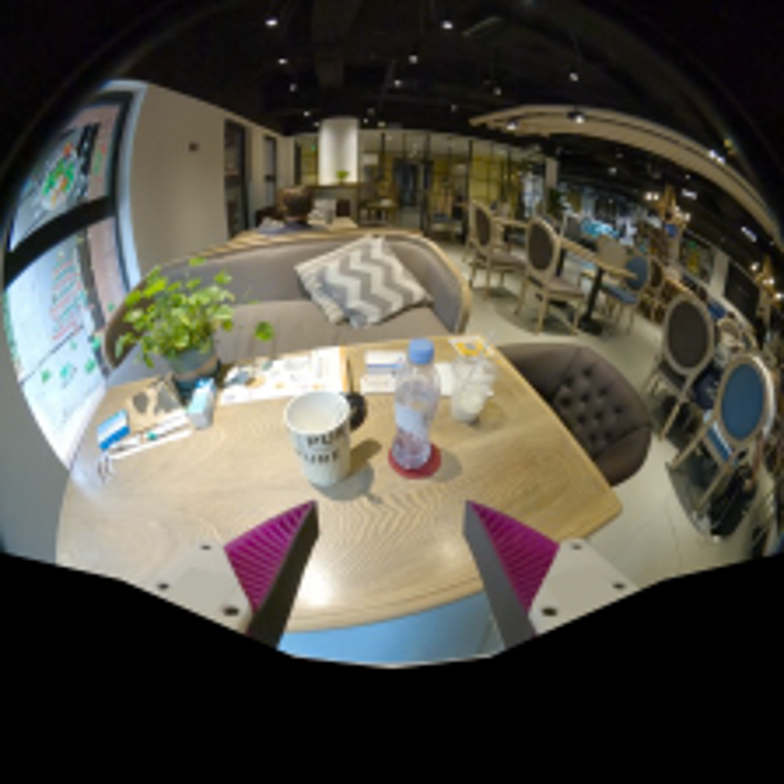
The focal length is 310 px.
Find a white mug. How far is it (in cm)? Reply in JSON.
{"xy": [316, 418], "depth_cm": 44.6}
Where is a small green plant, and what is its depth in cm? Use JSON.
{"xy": [166, 320], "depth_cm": 50.0}
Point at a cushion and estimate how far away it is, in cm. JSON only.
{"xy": [372, 285], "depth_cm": 132.9}
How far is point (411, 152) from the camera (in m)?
4.77
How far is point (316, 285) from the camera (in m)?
1.39
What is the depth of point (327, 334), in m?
1.29
